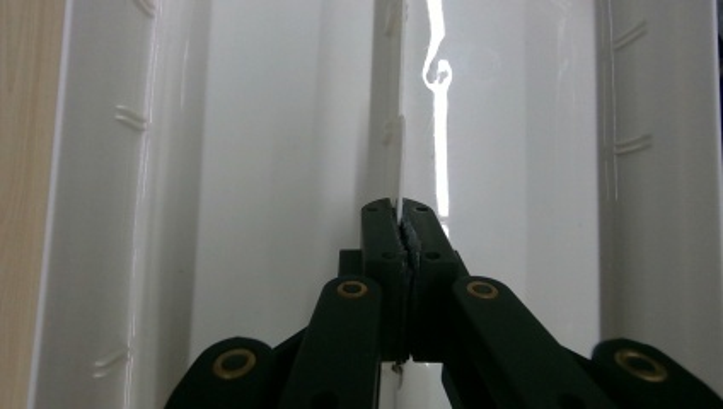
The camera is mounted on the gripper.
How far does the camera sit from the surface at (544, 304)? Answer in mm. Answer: 188mm
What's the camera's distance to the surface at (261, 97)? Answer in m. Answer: 0.184m
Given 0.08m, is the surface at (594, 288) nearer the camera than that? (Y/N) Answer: N
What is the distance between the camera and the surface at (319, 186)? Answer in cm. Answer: 18.3cm
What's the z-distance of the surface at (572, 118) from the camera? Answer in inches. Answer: 7.7in
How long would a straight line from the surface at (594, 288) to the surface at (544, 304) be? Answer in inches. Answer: 1.1in
